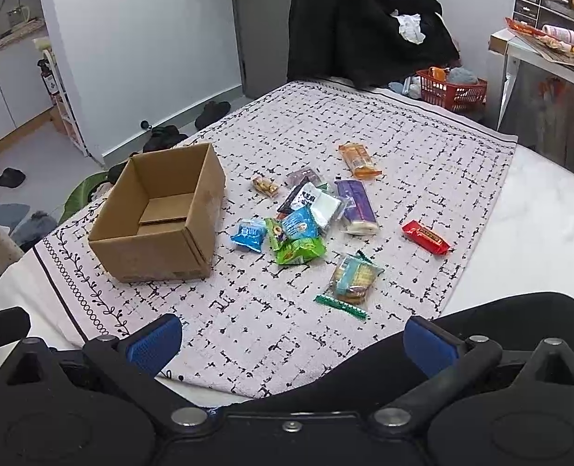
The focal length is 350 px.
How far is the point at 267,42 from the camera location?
158.8 cm

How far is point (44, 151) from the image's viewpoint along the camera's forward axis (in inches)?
67.92

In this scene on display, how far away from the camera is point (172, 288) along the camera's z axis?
0.46m

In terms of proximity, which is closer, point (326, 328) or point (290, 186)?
point (326, 328)

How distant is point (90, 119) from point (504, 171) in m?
1.57

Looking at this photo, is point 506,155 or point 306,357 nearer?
point 306,357

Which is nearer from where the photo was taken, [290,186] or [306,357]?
[306,357]

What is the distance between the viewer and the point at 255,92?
6.130ft

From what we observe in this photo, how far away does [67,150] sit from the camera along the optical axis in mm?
1697

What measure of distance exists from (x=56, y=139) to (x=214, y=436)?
2.40 meters

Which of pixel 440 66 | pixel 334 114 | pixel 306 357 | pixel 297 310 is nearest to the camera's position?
pixel 306 357

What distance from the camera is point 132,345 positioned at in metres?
0.09

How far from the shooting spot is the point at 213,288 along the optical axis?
0.45m

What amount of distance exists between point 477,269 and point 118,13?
159.7cm

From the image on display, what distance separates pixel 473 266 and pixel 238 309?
1.063 feet

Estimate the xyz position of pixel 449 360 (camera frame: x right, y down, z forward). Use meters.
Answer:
(0.048, 0.038, 0.089)

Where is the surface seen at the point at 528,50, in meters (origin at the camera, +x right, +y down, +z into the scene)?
(0.491, -0.375, 0.503)

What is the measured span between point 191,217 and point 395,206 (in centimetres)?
30.5

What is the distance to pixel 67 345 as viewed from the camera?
1.284 ft

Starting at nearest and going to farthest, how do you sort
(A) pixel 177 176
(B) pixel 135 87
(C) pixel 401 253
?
1. (C) pixel 401 253
2. (A) pixel 177 176
3. (B) pixel 135 87

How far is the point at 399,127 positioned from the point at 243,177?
35.1cm

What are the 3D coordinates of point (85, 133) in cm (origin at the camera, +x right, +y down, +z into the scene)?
(-99.6, -49.2, 145.1)

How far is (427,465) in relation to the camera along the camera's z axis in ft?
0.14
